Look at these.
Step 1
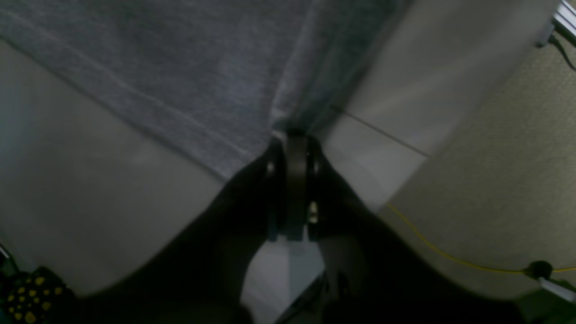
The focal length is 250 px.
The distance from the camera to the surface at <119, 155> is 18 cm.
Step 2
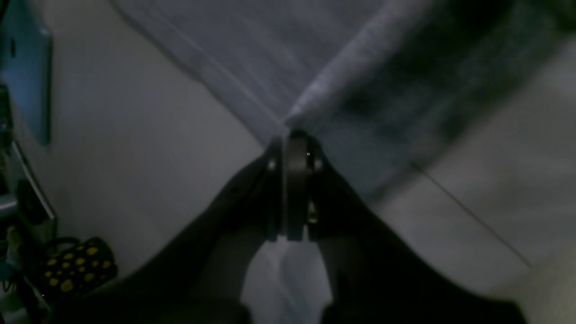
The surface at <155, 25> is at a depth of 22 cm.
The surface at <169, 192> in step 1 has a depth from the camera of 18 cm.
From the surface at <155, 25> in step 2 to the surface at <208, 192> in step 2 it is 16 cm.
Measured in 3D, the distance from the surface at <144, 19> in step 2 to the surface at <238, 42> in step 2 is 11 cm.
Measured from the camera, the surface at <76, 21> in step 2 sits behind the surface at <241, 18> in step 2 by 10 cm.
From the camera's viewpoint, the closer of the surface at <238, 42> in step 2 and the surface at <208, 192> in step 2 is the surface at <238, 42> in step 2.
